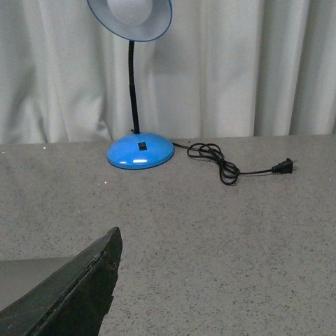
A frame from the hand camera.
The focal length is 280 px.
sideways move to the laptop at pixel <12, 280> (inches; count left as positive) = 9.1
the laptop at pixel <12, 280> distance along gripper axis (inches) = 5.2
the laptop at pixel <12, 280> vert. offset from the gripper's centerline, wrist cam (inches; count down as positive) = 7.7
